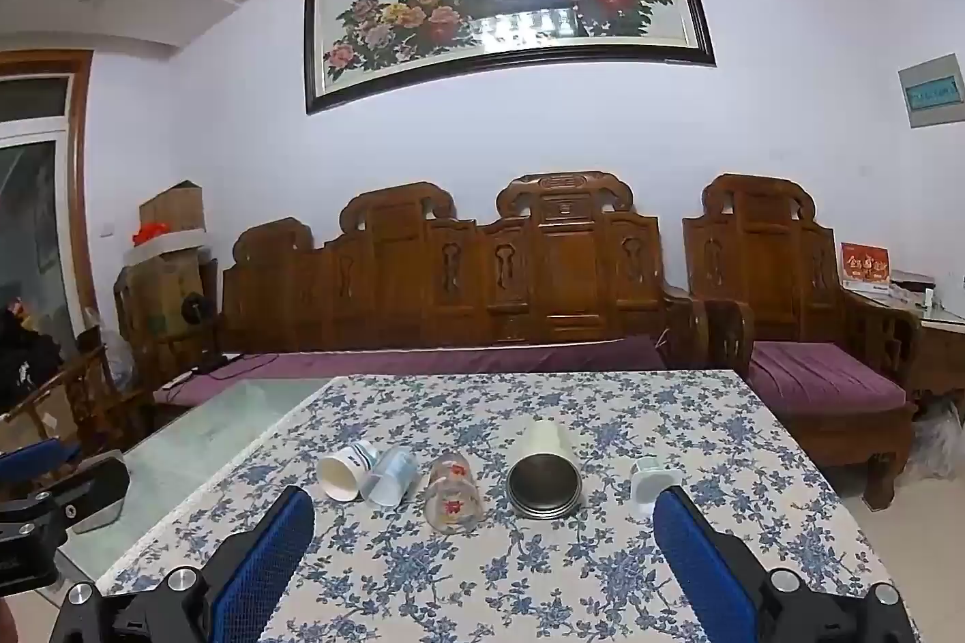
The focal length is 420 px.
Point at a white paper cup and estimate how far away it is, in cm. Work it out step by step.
Location: (343, 470)
Edge pixels: (339, 449), (359, 493)
Size in the image = √((359 − 339)² + (493 − 449)²) = 48 px
Physical size ≈ 6.6 cm
Distance = focal length × physical size ÷ size in the image = 420 × 6.6 ÷ 48 = 57.8 cm
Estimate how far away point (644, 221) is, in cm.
142.8
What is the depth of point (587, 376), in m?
0.917
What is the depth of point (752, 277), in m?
1.349
